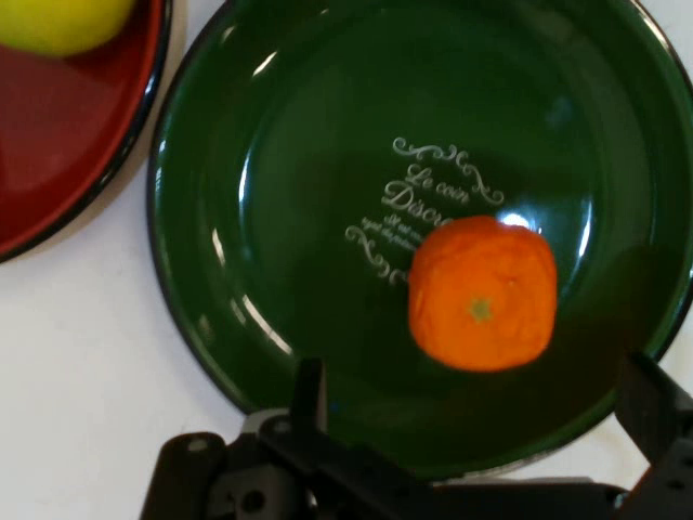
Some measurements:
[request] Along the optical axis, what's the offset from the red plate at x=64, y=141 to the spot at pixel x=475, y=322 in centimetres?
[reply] -7.0 cm.
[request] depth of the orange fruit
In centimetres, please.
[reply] 24.6 cm.
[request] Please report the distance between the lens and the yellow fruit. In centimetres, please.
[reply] 25.9 cm.
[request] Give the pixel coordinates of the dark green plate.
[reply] x=282, y=196
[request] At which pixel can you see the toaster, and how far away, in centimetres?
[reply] I'd need a view that shows the toaster, and this one doesn't.
